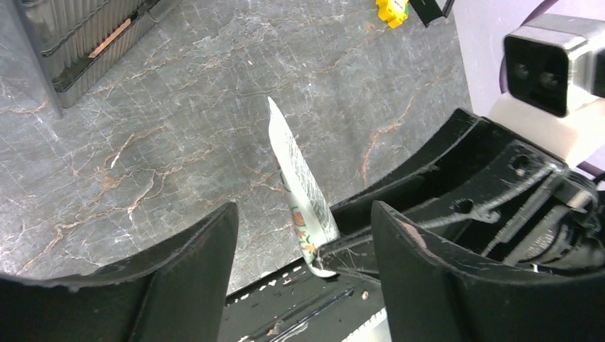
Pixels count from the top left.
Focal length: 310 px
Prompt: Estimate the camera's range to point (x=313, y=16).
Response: 38.7 cm.

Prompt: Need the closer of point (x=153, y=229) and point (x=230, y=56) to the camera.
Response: Point (x=153, y=229).

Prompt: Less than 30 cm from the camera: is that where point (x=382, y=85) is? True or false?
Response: False.

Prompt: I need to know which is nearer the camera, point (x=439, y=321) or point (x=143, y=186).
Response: Point (x=439, y=321).

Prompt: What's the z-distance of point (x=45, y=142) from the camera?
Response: 22.9 cm.

